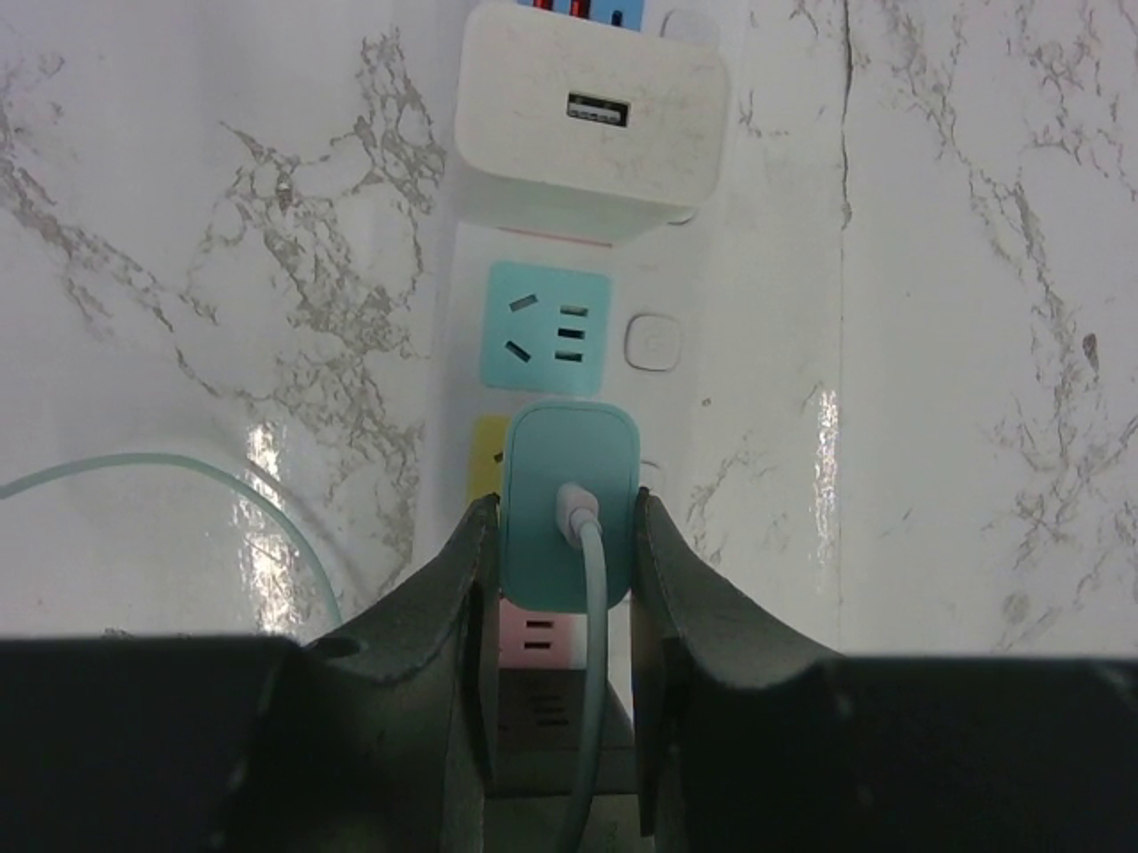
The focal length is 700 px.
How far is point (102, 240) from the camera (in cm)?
19.1
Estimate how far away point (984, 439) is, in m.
0.265
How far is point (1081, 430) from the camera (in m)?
0.276
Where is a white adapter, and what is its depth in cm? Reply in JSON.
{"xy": [591, 125], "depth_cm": 13.4}
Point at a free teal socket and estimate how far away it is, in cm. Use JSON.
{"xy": [546, 311], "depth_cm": 18.9}
